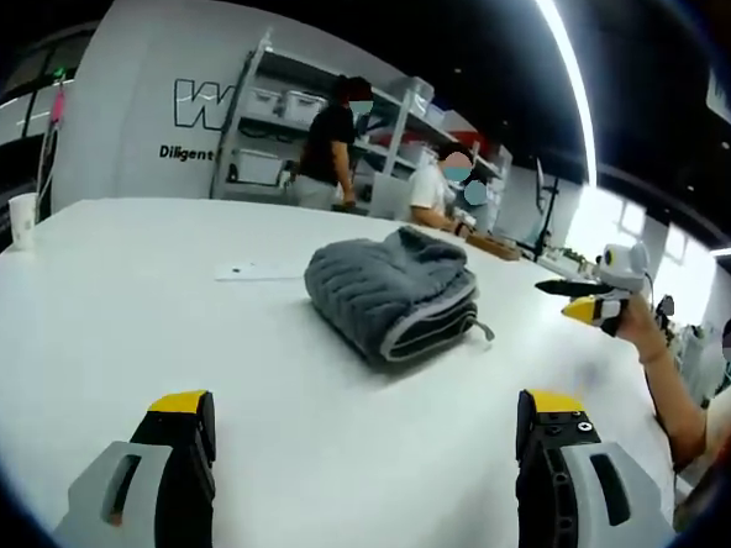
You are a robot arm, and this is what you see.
For this image, determine the depth of the white table at pixel [150, 305]. [centimeters] Digits only.
Answer:
18.4
For this image, determine the depth of the flat white sheet at pixel [258, 270]. [centimeters] Digits only.
Answer:
32.5
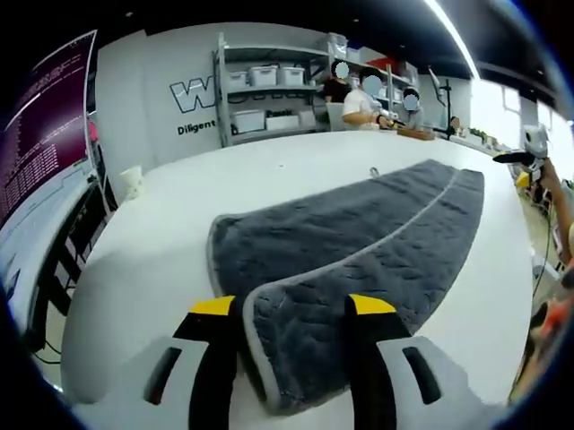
For this image, determine the depth of the white table at pixel [152, 260]. [centimeters] Digits only.
Answer:
19.6
For this image, determine the depth of the paper cup at pixel [132, 182]. [centimeters] Digits only.
Answer:
39.7
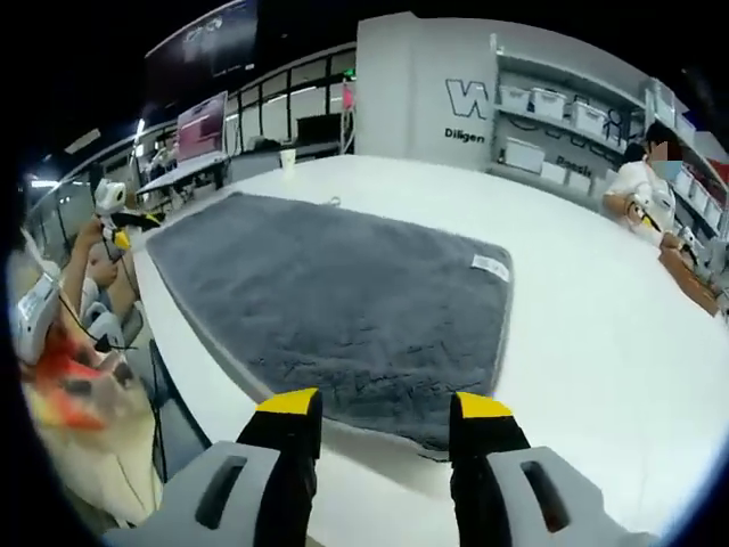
For this image, determine the depth of the white label at pixel [490, 266]. [centimeters] Digits only.
Answer:
28.6
For this image, determine the depth of the surface at [516, 333]. [centimeters] Digits only.
Answer:
20.4
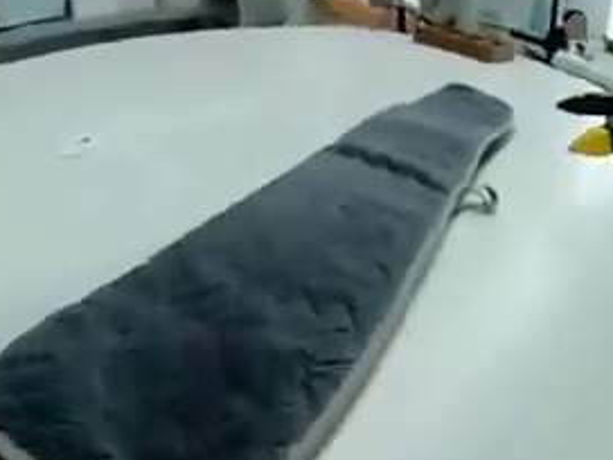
For this image, determine the depth of the surface at [285, 138]. [centimeters] Digits only.
Answer:
46.5
For this image, determine the depth of the towel at pixel [235, 328]. [centimeters] Digits only.
Answer:
19.6
